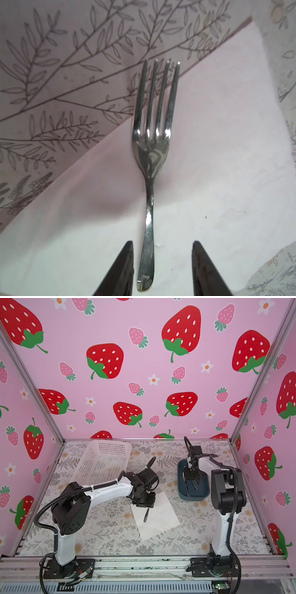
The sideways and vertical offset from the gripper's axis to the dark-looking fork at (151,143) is 6 millimeters to the left and 50 millimeters up.
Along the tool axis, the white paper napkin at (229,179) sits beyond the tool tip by 41 millimeters.
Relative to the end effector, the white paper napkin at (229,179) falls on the right.
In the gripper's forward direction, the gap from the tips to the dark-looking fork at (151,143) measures 29 millimeters.
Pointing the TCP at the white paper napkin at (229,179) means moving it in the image up.
